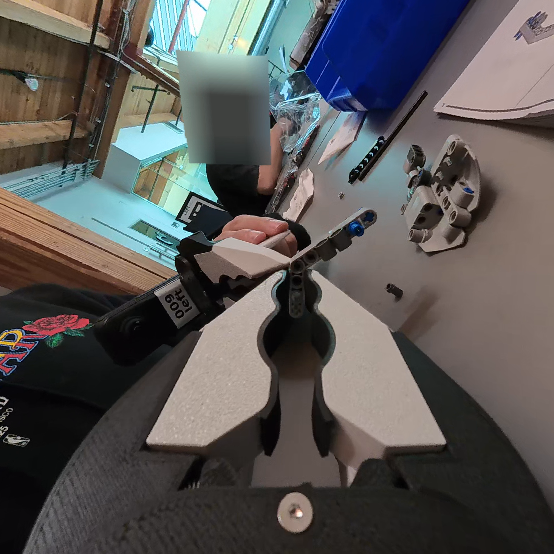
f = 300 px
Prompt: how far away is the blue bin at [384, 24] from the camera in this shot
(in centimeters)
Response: around 31.3cm

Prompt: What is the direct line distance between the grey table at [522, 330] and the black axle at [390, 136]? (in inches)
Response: around 10.5in

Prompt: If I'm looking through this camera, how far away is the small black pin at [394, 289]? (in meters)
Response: around 0.175m

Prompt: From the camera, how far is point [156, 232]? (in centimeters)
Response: around 502.9cm

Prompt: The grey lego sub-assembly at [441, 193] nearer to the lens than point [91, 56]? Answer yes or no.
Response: yes

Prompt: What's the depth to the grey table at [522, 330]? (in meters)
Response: around 0.104m

